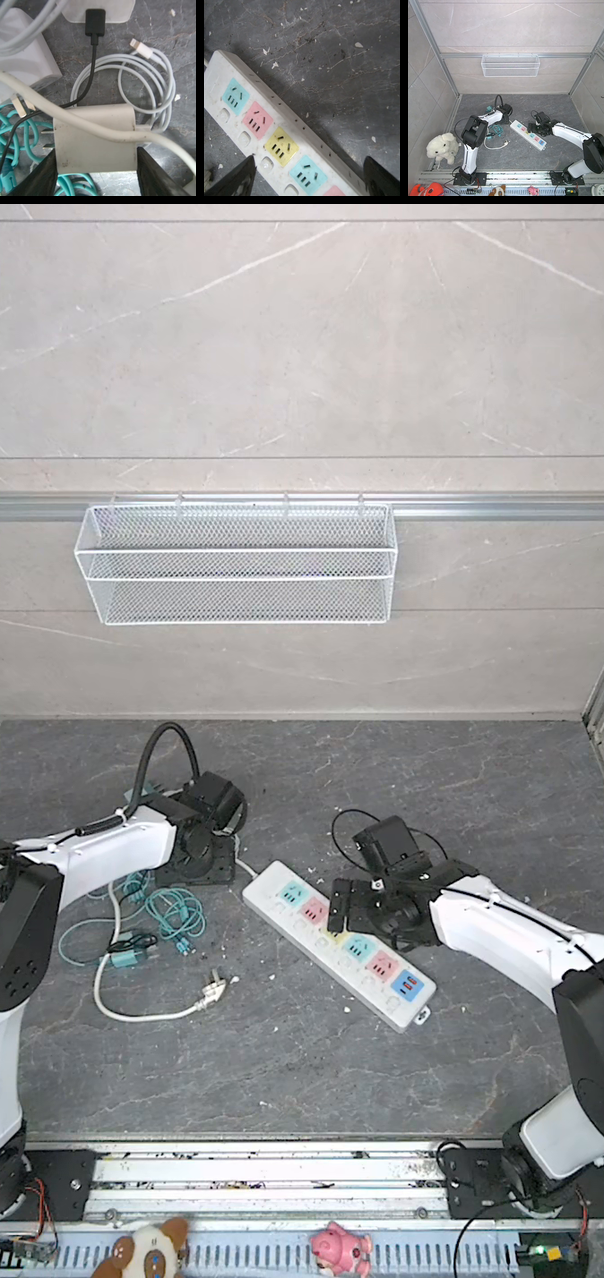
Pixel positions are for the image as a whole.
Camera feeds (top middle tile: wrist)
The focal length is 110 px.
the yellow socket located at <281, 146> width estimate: 3.3 centimeters
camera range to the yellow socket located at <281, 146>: 12.8 centimeters
